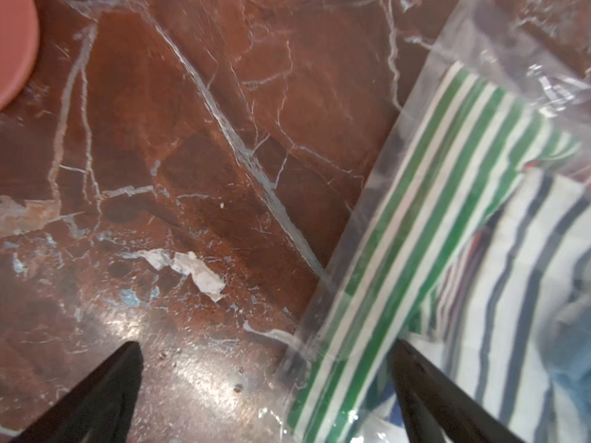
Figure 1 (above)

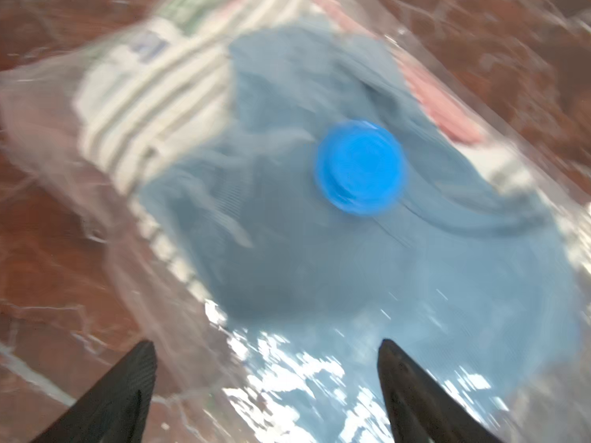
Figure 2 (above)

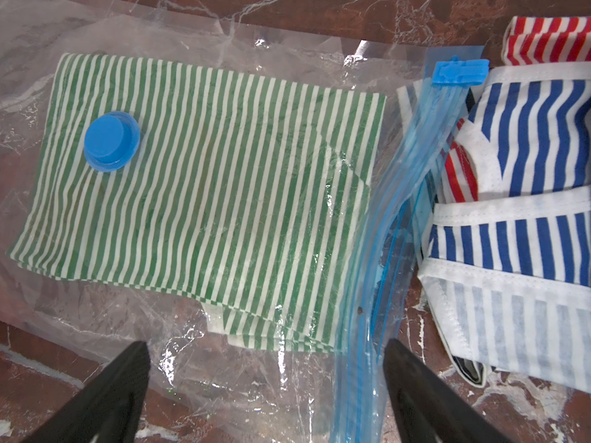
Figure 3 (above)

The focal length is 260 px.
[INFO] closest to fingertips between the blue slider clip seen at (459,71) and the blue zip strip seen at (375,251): blue zip strip
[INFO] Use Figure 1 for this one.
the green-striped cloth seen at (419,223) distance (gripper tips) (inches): 4.2
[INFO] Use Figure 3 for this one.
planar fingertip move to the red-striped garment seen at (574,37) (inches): right by 8.2, up by 4.0
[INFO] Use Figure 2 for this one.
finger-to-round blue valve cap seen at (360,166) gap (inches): 4.2
